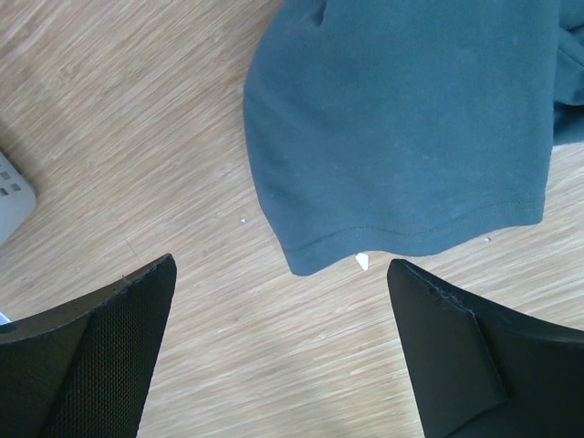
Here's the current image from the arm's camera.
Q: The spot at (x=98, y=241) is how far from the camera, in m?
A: From the viewpoint of this photo, the spot at (x=98, y=241) is 0.306 m away.
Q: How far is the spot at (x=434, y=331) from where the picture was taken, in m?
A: Along the camera's viewing axis, the spot at (x=434, y=331) is 0.106 m out.
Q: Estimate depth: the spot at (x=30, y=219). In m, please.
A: The depth of the spot at (x=30, y=219) is 0.305 m.
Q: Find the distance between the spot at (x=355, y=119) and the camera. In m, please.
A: The camera's distance to the spot at (x=355, y=119) comes out to 0.206 m.
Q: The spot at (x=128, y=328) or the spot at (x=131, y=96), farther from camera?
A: Out of the spot at (x=128, y=328) and the spot at (x=131, y=96), the one further from the camera is the spot at (x=131, y=96).
